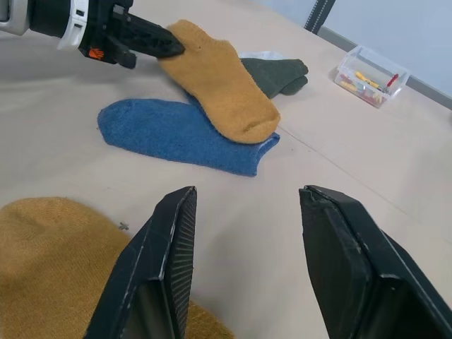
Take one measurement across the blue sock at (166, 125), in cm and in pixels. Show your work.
True size ≈ 16.5 cm
Edges: (100, 112), (271, 147)
Size in the image = √((271 - 100)² + (147 - 112)²) = 175 px
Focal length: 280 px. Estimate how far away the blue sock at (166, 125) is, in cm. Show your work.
Depth = focal length × true size / size in the image = 280 × 16.5 / 175 = 26.4 cm
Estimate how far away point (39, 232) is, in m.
0.162
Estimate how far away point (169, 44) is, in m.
0.281
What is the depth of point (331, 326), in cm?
6.9
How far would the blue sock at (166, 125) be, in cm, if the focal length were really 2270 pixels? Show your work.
Depth = focal length × true size / size in the image = 2270 × 16.5 / 175 = 214.0 cm
